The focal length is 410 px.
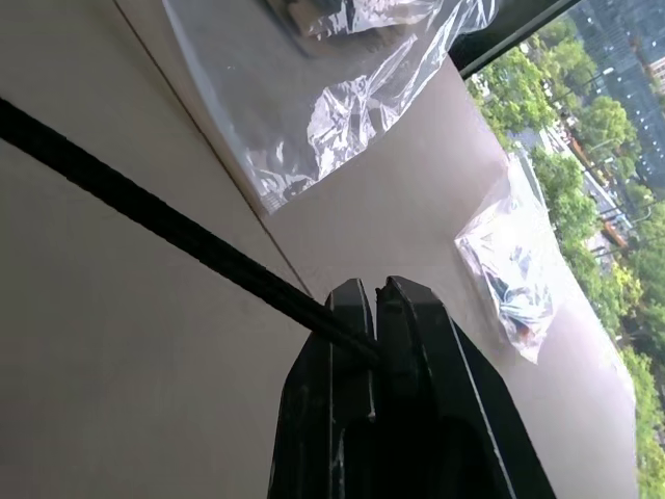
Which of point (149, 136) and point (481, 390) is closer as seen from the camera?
point (481, 390)

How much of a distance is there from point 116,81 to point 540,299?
14.96 inches

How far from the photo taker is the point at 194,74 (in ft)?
0.624

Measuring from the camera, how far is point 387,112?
0.303m

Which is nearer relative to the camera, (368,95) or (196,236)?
(196,236)

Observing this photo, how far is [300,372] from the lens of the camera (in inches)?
2.60

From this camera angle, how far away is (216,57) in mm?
202

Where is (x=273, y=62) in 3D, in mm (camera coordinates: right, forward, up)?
(-29, 226, 103)

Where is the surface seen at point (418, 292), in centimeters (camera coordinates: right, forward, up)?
(1.8, 8.1, -0.8)

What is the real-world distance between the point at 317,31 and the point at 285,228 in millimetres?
134

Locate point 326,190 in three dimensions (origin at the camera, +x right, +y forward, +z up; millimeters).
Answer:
(0, 233, 33)

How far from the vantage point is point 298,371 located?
0.218ft

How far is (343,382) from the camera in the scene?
0.062 m

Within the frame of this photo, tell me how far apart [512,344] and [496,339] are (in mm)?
26

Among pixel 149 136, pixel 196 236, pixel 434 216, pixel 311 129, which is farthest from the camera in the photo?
pixel 434 216

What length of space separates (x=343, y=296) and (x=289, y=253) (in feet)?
0.397

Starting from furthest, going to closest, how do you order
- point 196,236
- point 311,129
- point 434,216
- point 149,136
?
point 434,216 → point 311,129 → point 149,136 → point 196,236

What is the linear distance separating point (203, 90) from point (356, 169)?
0.106 meters

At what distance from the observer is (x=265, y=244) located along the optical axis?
0.632 ft

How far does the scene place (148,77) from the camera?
0.180 metres

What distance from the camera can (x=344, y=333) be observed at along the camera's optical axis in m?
0.065

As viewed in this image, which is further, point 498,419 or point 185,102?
point 185,102

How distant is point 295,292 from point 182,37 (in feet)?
0.594
